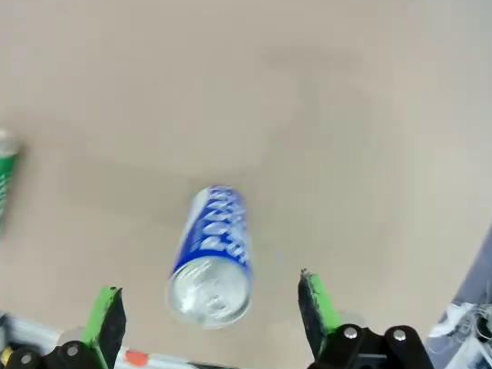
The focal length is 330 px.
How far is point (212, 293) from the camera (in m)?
0.20
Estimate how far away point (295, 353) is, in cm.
38.7
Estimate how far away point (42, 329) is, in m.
0.56
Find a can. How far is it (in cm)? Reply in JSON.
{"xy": [212, 279], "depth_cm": 19.6}
